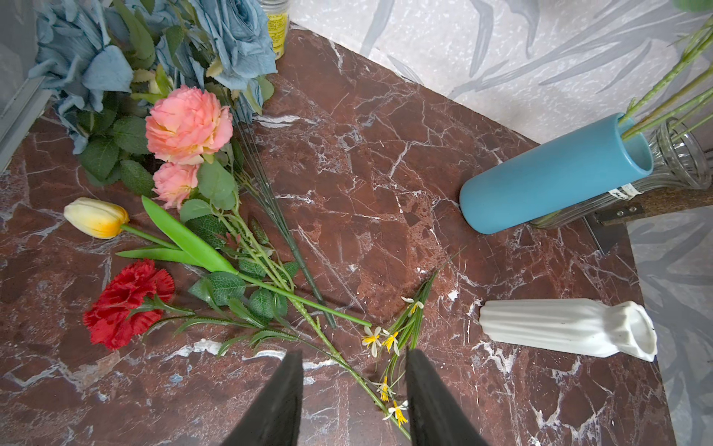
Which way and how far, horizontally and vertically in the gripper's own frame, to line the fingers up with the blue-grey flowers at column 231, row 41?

left: 10.7 centimetres / up: 12.1 centimetres

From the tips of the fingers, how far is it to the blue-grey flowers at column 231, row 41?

25.4 centimetres

